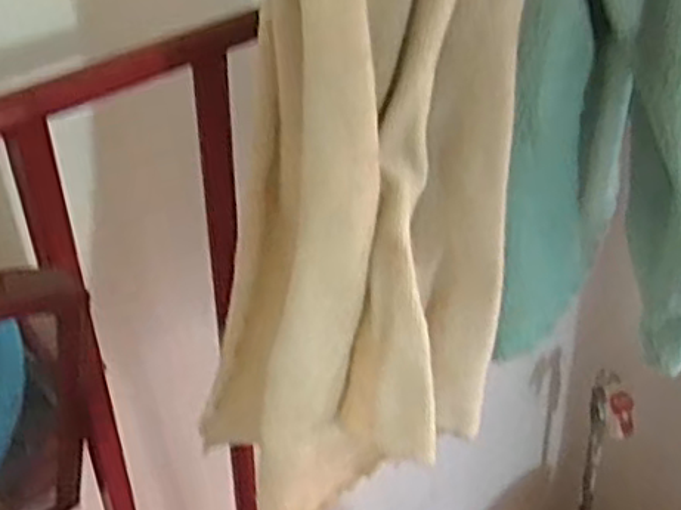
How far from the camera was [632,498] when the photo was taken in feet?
4.65

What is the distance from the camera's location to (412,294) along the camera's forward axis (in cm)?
32.1

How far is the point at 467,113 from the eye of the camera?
30.7 centimetres

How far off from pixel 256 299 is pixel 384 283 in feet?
0.21

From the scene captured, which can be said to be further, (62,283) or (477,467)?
(477,467)

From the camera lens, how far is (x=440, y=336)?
0.36 metres

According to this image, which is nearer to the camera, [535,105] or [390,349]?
[390,349]

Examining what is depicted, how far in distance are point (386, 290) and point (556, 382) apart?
1.03m

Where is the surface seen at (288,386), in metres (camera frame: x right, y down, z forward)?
(-0.019, 0.053, 0.338)

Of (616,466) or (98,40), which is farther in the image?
(616,466)

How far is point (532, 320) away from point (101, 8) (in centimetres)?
27.6

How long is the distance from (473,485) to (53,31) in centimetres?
92.7

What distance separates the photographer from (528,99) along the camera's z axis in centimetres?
36.2

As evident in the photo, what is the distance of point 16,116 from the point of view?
335 millimetres

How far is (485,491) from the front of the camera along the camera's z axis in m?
1.22

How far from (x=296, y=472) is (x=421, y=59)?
182mm

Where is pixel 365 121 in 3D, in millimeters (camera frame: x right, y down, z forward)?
(10, -45, 283)

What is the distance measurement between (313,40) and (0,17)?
8.56 inches

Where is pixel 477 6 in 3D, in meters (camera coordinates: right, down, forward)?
(0.049, -0.088, 0.290)

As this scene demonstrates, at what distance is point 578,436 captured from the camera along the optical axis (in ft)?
4.59

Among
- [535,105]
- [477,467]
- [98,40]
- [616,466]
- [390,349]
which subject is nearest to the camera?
[390,349]

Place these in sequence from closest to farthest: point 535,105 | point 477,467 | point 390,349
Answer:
point 390,349 < point 535,105 < point 477,467

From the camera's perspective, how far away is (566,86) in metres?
0.37
